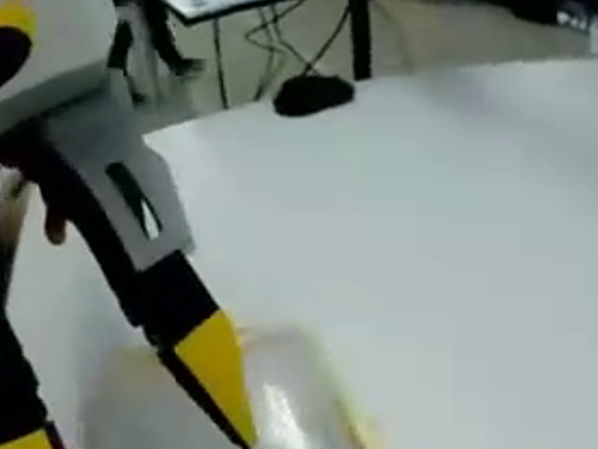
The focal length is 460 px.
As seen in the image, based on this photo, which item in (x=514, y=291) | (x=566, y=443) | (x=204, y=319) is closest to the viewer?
(x=204, y=319)

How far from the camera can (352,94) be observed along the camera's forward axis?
54.3cm

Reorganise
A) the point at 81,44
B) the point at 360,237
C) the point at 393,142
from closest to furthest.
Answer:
the point at 81,44 → the point at 360,237 → the point at 393,142

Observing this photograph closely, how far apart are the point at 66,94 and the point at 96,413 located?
205 millimetres

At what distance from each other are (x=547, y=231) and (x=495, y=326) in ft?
0.386

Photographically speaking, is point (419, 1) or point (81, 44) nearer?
point (81, 44)

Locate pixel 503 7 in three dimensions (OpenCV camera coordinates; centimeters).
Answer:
(207.3, -231.2, 404.7)

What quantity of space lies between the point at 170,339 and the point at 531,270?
0.878 feet

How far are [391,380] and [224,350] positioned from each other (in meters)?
0.140

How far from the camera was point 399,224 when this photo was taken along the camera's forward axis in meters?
0.351

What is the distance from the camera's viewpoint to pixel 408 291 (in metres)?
0.296

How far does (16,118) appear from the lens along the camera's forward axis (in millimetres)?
110

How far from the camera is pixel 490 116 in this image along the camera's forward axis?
49.6 centimetres

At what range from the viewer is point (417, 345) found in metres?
0.261

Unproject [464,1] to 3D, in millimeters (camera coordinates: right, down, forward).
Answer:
(1711, -2409, 4228)

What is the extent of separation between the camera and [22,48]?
81 millimetres

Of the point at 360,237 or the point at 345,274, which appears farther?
the point at 360,237

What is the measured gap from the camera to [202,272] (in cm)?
33.0

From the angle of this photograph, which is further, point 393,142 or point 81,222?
point 393,142

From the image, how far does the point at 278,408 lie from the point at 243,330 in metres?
0.062

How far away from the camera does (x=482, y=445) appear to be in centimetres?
20.5

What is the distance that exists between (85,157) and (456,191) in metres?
0.322

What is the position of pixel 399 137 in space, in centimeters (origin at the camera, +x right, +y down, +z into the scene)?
(10.4, -9.2, 46.5)
